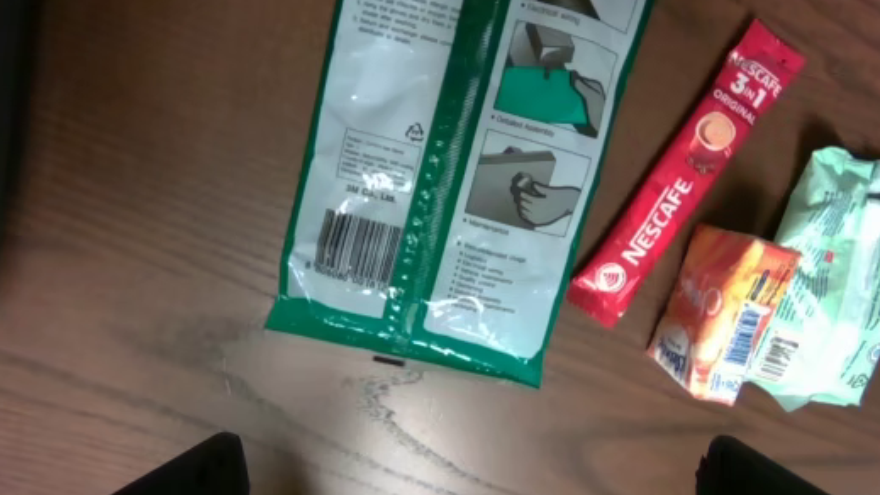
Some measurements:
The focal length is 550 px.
Two claims: the barcode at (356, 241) is to the left of the green packet at (865, 224), or the barcode is to the right of the green packet at (865, 224), from the camera's view. Which direction appears in the false claim: left or right?
right
Interpolating halfway from the green packet at (865, 224) toward the barcode, is the new point to the right or left of where you started?
left
If this photo were cut into a left photo and a right photo, which one, right or left, would the orange packet at (738, 270) mostly be missing from?
left
